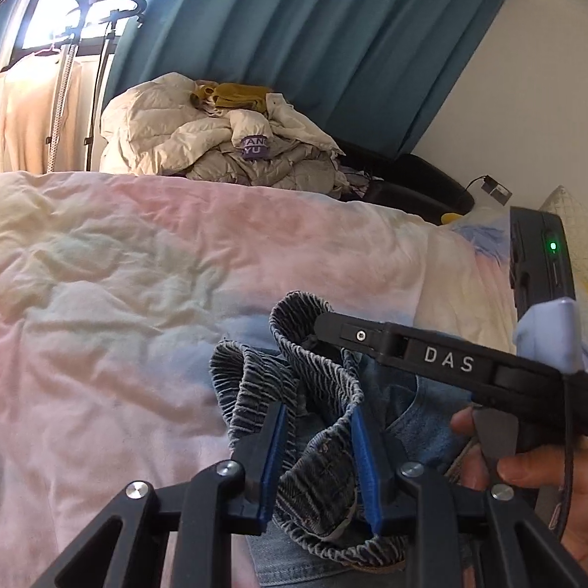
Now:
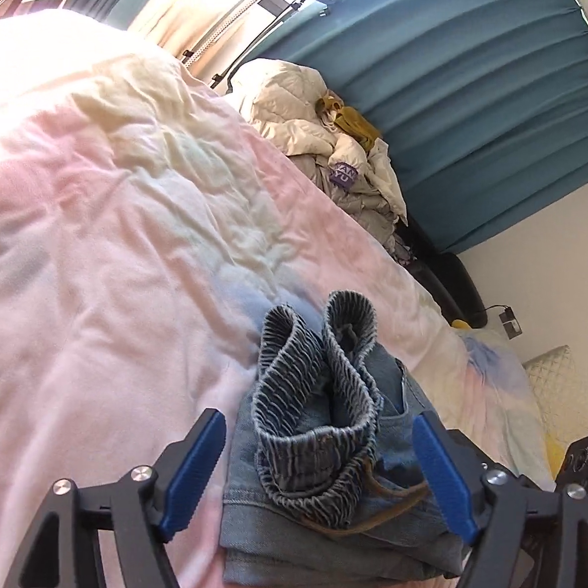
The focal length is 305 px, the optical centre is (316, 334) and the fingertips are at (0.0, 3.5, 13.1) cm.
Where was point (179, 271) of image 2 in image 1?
[109, 384]
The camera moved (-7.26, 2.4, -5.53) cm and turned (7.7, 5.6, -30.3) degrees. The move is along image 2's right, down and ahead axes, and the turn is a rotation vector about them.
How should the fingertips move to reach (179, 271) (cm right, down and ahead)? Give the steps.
Match in image 1: (109, 384)
Lens distortion: too large to triangulate
Estimated depth ≈ 23.7 cm
Right of the camera ≈ -11.7 cm
Down from the camera ≈ -5.3 cm
From the fingertips = (right, down, depth) − fingertips = (-11.7, -5.3, 23.7) − (0.0, 3.5, 13.1) = (-11.7, -8.8, 10.6) cm
Would closing now pinch that exact spot? no
